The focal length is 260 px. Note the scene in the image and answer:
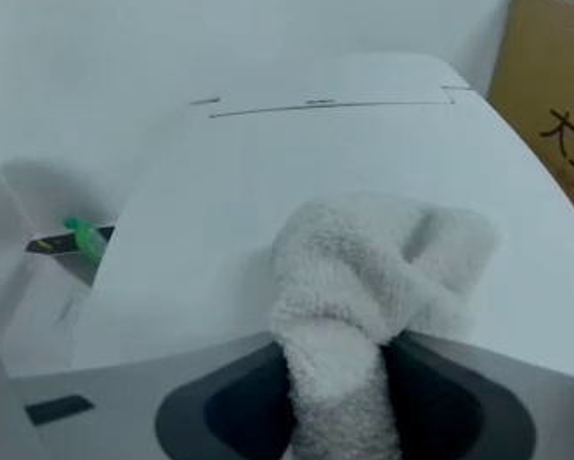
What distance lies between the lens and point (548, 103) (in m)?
0.298

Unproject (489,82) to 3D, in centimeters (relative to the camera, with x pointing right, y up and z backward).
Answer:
(48.5, 36.3, -45.7)

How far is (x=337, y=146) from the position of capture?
0.231 meters

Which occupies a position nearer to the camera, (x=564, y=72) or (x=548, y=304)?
(x=548, y=304)

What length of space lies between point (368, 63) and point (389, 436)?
43.7 centimetres

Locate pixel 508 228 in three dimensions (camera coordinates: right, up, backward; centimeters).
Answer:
(15.6, -0.2, -14.5)

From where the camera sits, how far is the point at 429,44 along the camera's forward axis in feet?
1.370

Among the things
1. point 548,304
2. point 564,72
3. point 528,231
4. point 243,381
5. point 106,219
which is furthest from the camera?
point 106,219

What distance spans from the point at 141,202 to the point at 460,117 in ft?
1.102

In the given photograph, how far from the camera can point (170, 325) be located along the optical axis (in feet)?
0.522

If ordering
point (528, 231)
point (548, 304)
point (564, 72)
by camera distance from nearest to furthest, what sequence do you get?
point (548, 304), point (528, 231), point (564, 72)

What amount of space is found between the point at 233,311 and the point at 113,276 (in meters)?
0.103

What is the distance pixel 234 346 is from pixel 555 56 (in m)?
0.624

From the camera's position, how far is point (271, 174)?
223 millimetres

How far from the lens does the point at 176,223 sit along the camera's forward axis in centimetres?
20.8

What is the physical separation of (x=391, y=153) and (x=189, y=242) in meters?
0.182

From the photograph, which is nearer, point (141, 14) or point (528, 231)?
point (528, 231)

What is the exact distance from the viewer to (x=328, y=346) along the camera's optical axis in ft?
0.277

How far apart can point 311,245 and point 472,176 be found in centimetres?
17.3

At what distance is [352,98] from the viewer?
0.929 ft

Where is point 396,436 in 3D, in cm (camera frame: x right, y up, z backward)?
(3.5, -7.7, -7.8)

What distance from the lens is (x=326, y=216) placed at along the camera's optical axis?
0.322ft

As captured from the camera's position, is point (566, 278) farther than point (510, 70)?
No
